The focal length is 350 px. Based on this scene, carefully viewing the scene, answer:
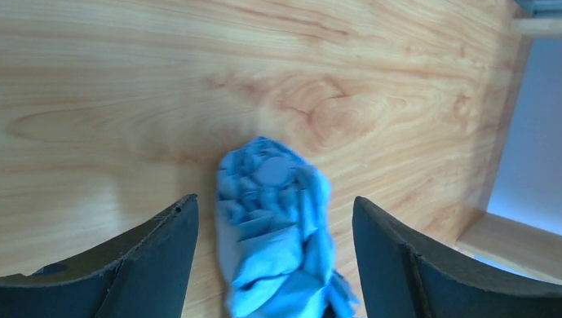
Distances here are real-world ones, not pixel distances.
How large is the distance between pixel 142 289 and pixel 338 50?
0.21 m

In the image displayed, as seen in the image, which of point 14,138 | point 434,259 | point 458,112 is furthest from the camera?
point 458,112

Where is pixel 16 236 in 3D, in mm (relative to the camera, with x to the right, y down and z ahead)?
(-101, 30, 132)

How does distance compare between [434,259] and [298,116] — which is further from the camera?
[298,116]

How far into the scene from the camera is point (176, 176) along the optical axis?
6.97 inches

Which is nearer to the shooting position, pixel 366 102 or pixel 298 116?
pixel 298 116

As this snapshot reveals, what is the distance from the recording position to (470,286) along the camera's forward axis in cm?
6.1

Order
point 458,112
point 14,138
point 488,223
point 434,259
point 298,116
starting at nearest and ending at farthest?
point 434,259
point 14,138
point 298,116
point 458,112
point 488,223

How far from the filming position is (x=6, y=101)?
0.12m

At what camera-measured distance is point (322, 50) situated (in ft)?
0.77

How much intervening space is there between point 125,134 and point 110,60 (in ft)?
0.10

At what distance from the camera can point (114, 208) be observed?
0.16m

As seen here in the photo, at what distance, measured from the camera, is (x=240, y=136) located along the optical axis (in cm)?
20.0

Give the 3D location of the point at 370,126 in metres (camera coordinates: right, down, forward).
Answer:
(0.078, -0.028, 0.307)

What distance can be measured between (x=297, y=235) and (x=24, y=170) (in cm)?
11.9

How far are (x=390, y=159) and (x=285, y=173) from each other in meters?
0.20

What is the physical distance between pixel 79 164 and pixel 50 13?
57 mm

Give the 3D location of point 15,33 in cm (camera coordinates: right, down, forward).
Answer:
(-8.9, -4.2, 11.7)

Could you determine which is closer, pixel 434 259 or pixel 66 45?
pixel 434 259

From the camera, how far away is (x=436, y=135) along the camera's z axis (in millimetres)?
431

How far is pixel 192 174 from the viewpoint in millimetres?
184

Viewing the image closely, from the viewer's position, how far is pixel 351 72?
26.4cm

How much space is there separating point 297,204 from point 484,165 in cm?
61.8
